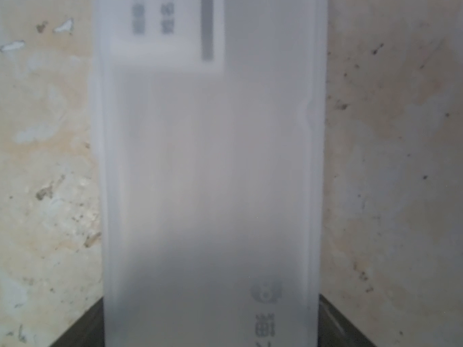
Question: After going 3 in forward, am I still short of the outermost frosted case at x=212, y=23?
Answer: No.

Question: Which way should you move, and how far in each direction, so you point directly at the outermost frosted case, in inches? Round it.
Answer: left 0 and up 4

